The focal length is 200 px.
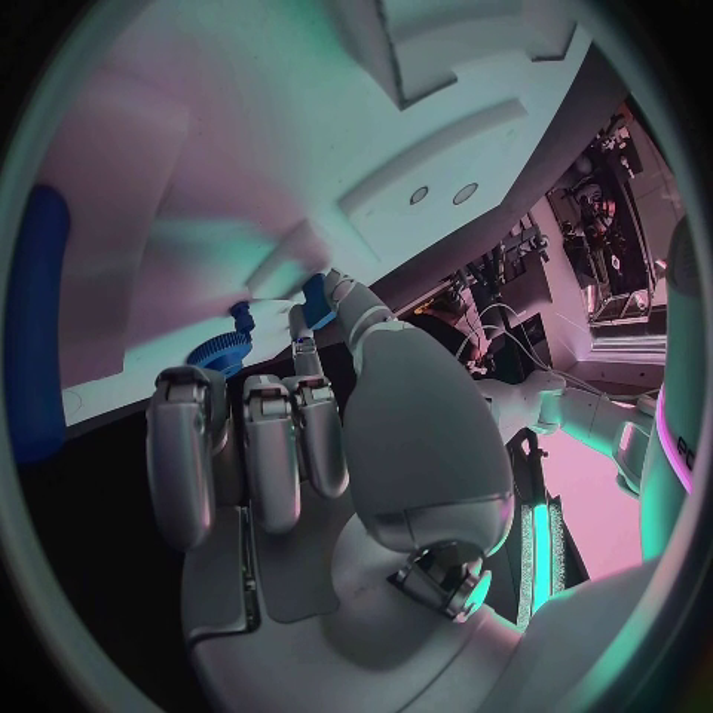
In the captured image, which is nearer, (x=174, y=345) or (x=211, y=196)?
(x=211, y=196)

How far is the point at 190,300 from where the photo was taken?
0.09 meters

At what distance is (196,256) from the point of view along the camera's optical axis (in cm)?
6.4

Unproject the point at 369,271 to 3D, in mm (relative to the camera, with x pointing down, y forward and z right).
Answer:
(-69, 192, 18)

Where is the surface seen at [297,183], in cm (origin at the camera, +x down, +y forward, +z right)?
(-5.4, 6.5, -2.1)

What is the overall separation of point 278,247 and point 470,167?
0.382ft

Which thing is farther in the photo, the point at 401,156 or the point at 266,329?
the point at 266,329

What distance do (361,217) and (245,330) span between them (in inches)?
3.68

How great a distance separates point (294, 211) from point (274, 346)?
21.2 centimetres

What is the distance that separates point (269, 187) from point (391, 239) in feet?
0.33

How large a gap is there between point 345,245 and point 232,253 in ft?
0.24

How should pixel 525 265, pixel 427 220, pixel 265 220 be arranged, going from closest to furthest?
pixel 265 220
pixel 427 220
pixel 525 265

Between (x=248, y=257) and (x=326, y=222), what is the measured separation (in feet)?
0.14

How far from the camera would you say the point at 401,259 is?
0.659ft

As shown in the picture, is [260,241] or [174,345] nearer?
[260,241]

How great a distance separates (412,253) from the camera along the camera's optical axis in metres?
0.20

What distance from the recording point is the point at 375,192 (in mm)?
83

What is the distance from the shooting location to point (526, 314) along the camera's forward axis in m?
1.06

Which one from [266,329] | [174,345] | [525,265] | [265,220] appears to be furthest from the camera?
[525,265]

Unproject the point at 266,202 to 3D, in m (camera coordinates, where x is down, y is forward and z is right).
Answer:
(-0.048, 0.065, -0.033)

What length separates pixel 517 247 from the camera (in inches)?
40.34

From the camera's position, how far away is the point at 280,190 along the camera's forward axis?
64 mm

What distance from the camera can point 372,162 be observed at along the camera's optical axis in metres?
0.07
